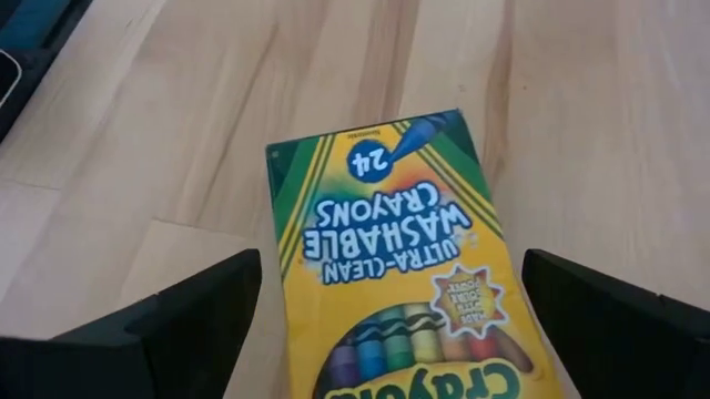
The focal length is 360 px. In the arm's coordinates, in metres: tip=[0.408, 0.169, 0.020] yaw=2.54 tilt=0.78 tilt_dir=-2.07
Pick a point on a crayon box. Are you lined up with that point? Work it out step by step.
Crayon box: at (413, 327)
Going straight down, the gripper lands at: (392, 262)
Offset right in the picture: about 0.004 m
Offset up in the picture: about -0.019 m
Picture right, in the arm's axes = (cos(yaw), sin(yaw)) = (cos(2.54), sin(2.54)) = (-0.824, 0.566)
Picture up, in the arm's axes = (-sin(yaw), cos(yaw)) = (-0.566, -0.824)
Move = offset right * picture right + offset up * picture up = 0.004 * (-0.824, 0.566) + (-0.019) * (-0.566, -0.824) = (0.007, 0.018) m
Target = tip + move = (0.408, 0.169) + (0.007, 0.018) = (0.415, 0.187) m
Length of the move = sqrt(0.007^2 + 0.018^2) = 0.019 m
Lined up (within 0.02 m)? 0.019 < 0.02, so yes
